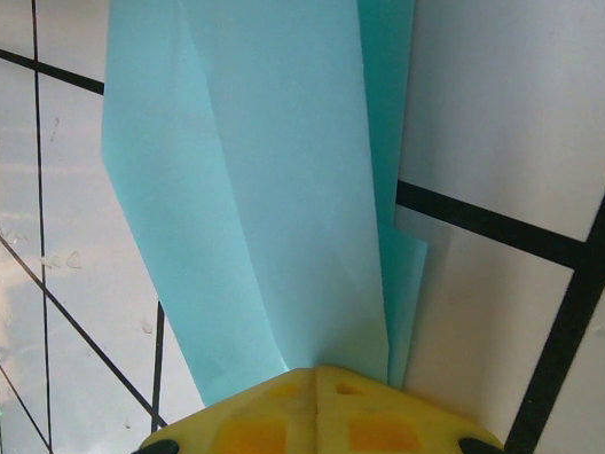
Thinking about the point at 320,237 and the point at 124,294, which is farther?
the point at 124,294

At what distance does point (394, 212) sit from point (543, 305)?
27 mm

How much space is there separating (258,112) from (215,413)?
0.176 ft

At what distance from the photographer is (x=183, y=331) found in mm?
121

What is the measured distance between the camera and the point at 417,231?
0.07 m

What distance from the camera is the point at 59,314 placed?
0.664ft

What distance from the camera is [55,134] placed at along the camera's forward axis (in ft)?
0.57

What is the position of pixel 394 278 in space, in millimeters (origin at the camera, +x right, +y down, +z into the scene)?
(16, 9, 76)

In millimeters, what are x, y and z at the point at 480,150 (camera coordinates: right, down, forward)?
(26, -11, 66)

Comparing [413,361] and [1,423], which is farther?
[1,423]

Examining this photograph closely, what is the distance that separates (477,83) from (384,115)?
0.048ft

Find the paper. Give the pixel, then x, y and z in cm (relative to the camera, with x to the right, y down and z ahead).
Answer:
(250,174), at (-1.1, -1.1, 9.2)

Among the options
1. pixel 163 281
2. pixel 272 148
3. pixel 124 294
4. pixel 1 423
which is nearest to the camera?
pixel 272 148

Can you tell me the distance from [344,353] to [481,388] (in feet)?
0.08

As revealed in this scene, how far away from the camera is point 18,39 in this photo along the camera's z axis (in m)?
0.19

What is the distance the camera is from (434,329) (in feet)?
0.25

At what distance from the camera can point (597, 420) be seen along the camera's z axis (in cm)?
6.1

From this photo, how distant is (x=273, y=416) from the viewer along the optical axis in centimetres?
7.1
